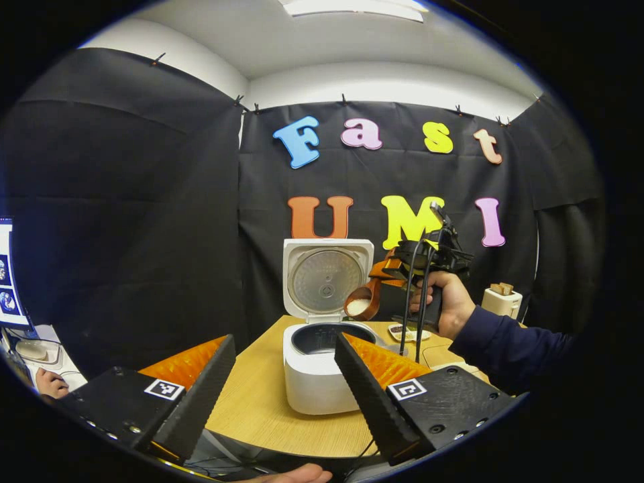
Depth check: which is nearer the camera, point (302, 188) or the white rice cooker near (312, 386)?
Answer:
white rice cooker near (312, 386)
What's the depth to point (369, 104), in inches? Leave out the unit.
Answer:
41.1
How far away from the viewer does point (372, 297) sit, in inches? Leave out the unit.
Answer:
15.7
